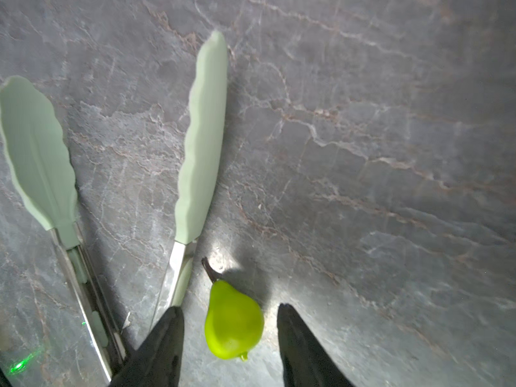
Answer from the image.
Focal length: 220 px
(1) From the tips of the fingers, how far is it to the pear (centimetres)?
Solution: 1 cm
